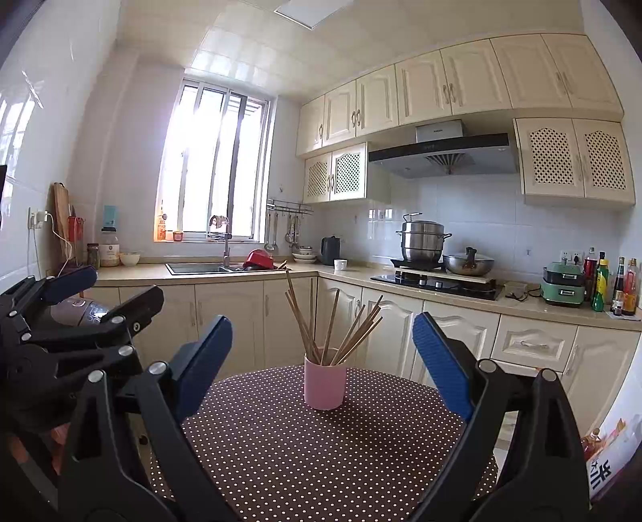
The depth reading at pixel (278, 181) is 2.13 m.
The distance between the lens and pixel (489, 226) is 1.36 m.
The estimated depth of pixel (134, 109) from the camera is 1.19 m.
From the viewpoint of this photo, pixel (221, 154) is 1.85 m away.
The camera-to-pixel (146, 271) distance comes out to 1.15 m.
